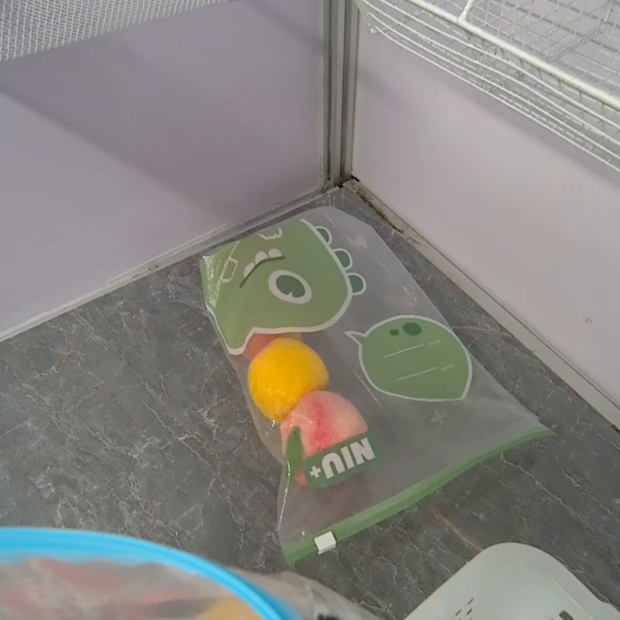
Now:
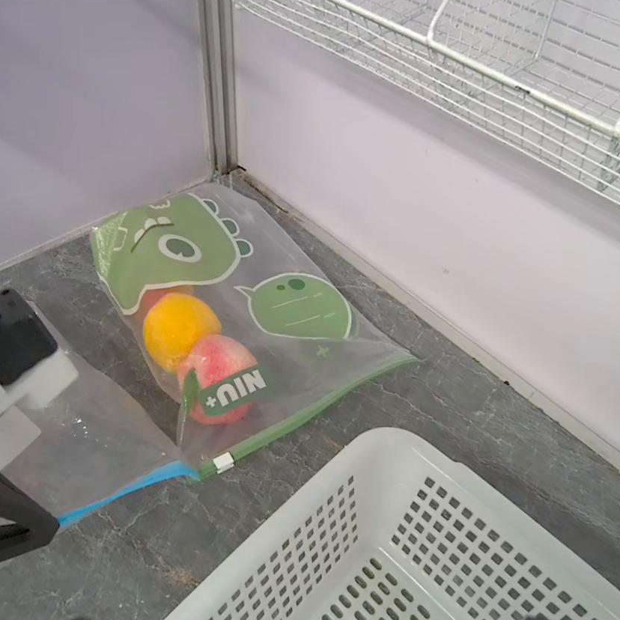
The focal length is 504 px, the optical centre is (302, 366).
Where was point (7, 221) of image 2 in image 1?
[123, 236]
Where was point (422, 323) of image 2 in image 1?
[554, 379]
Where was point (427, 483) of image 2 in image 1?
[563, 616]
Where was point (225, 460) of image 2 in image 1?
[327, 541]
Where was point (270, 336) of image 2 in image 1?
[381, 394]
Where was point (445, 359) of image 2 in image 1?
[581, 426]
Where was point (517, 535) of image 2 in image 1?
out of view
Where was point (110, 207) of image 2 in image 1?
[219, 219]
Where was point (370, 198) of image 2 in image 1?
[503, 230]
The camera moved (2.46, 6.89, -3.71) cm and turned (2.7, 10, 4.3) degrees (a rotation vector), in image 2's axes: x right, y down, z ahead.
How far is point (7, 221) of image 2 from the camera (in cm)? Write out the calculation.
In image 1: (123, 236)
Lens distortion: small, but non-square pixels can throw off triangulation
Estimated depth ≈ 61.3 cm
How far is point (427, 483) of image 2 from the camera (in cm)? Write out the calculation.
In image 1: (563, 616)
Lens distortion: small, but non-square pixels can throw off triangulation
Estimated depth ≈ 36.4 cm
